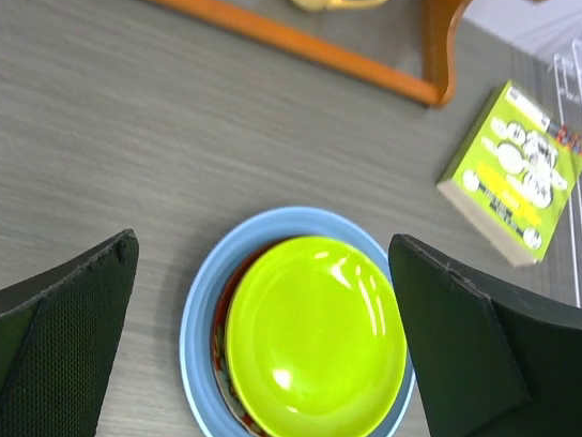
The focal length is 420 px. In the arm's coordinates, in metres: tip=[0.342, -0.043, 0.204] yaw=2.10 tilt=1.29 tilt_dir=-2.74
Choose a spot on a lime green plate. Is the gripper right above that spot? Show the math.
Lime green plate: pixel (317, 344)
Where the gripper would land: (173, 305)
Offset right in the image ≈ 0.107 m
Offset up in the image ≈ -0.028 m
Image right, in the arm's axes = (cos(yaw), sin(yaw)) = (cos(2.10), sin(2.10)) = (-0.505, 0.863)
Image up, in the arm's axes = (-sin(yaw), cos(yaw)) = (-0.863, -0.505)
Move = offset right × image right + offset up × image up = 0.107 × (-0.505, 0.863) + (-0.028) × (-0.863, -0.505) = (-0.030, 0.106) m
Target = tip + move = (0.342, -0.043) + (-0.030, 0.106) = (0.312, 0.063) m
Distance to move = √((-0.030)² + 0.106²) = 0.110 m
Lined up (within 0.02 m)? 0.110 ≥ 0.02, so no
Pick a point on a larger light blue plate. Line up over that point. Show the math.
Larger light blue plate: pixel (281, 222)
Where the gripper would land: (173, 305)
Offset right in the image ≈ 0.079 m
Offset up in the image ≈ 0.067 m
Image right, in the arm's axes = (cos(yaw), sin(yaw)) = (cos(2.10), sin(2.10)) = (-0.505, 0.863)
Image up, in the arm's axes = (-sin(yaw), cos(yaw)) = (-0.863, -0.505)
Move = offset right × image right + offset up × image up = 0.079 × (-0.505, 0.863) + 0.067 × (-0.863, -0.505) = (-0.098, 0.034) m
Target = tip + move = (0.342, -0.043) + (-0.098, 0.034) = (0.244, -0.009) m
Distance to move = √((-0.098)² + 0.034²) = 0.104 m
Lined up already (within 0.02 m)? 0.104 ≥ 0.02, so no
